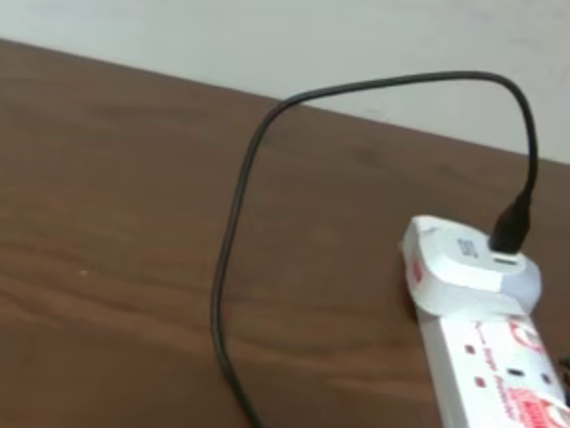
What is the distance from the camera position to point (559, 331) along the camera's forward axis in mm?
394

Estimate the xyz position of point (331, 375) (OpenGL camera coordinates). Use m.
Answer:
(0.023, -0.082, -0.323)

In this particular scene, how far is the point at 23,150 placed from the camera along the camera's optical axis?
1.422 feet

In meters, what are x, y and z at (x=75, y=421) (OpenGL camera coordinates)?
(-0.091, -0.090, -0.269)

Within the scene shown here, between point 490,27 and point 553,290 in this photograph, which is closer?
point 553,290

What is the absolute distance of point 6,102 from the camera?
19.13 inches

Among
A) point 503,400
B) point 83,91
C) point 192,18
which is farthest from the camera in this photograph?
point 192,18

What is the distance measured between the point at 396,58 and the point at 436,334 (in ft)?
1.075

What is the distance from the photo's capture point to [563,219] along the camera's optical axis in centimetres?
51.5

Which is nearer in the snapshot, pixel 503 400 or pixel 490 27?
pixel 503 400

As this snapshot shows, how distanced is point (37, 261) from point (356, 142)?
12.02 inches

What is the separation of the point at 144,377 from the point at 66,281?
79mm

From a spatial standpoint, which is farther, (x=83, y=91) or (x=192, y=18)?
(x=192, y=18)

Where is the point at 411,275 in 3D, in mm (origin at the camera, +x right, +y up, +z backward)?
(73, -35, -370)

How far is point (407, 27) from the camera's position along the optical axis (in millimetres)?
578

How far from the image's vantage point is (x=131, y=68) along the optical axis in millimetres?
589

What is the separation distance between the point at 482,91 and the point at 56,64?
16.05 inches

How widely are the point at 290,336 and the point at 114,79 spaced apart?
1.087 ft

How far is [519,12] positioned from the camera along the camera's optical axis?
0.568 m

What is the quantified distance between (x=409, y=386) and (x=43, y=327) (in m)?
0.189

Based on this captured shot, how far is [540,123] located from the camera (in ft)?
2.062

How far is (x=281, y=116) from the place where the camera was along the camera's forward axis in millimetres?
568

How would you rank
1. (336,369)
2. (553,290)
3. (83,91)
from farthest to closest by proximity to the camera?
(83,91) > (553,290) > (336,369)
